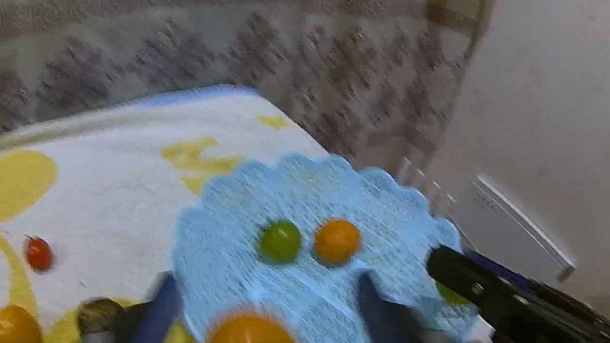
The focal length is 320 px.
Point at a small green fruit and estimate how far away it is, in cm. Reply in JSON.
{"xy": [280, 240], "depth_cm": 24.2}
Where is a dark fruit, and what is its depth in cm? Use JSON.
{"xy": [98, 312], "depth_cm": 18.7}
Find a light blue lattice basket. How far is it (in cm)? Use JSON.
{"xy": [375, 203], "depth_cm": 28.0}
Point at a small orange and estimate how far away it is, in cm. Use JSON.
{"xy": [337, 240], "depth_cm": 24.4}
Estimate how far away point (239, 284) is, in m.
0.23
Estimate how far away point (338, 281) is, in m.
0.25
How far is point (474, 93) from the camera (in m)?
0.75
